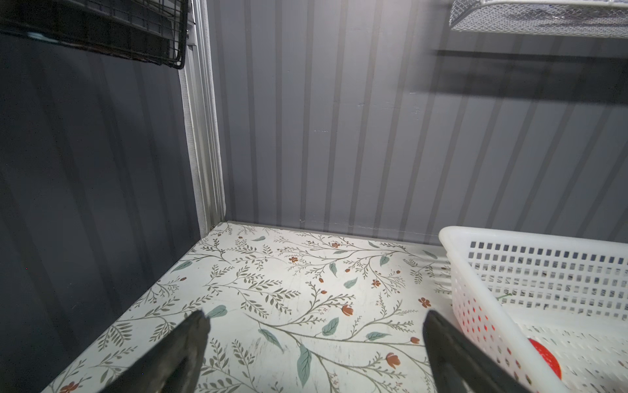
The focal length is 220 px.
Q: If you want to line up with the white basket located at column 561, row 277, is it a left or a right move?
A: right
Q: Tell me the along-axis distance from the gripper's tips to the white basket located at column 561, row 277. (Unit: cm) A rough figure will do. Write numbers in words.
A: fifteen centimetres
